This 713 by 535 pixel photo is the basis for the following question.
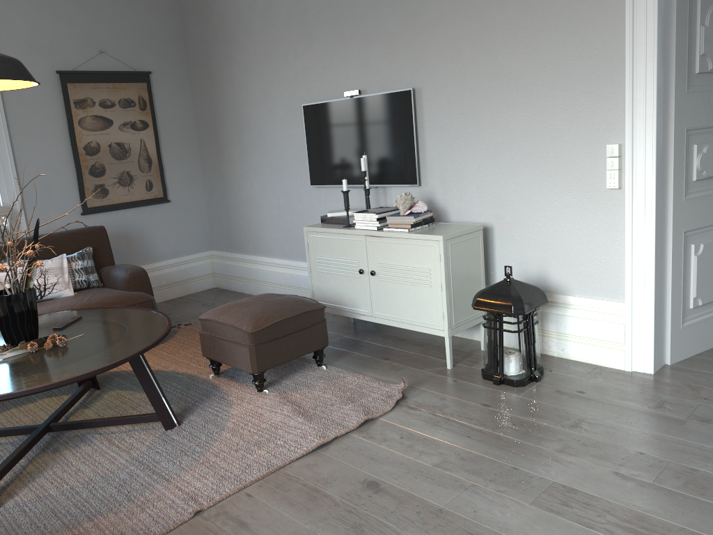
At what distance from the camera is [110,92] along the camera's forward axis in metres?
5.10

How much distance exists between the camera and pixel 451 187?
150 inches

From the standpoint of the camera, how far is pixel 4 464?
2.58m

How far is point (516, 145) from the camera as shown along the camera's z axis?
3436 mm

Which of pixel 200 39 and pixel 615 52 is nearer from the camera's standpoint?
pixel 615 52

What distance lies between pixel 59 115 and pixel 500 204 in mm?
3532

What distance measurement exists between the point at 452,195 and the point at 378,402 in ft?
4.67

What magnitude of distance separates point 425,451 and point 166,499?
1.05 meters

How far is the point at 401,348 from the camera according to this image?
12.6 feet

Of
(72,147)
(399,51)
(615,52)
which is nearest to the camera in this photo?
(615,52)

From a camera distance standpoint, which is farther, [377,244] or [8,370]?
[377,244]

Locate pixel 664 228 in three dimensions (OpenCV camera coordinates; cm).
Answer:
(154, -18, 308)

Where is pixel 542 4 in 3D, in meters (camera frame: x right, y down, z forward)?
(0.95, -1.33, 3.17)

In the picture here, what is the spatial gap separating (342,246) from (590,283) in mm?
1461

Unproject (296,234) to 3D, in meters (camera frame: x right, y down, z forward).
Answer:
(-0.48, -0.23, 4.99)

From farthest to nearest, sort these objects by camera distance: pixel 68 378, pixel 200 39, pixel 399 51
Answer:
1. pixel 200 39
2. pixel 399 51
3. pixel 68 378

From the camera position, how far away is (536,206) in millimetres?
3429

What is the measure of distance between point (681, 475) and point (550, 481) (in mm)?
471

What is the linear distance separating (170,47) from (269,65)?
4.13ft

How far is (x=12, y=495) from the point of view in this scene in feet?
8.24

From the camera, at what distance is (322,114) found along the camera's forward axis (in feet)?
14.6

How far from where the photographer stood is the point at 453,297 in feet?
11.1
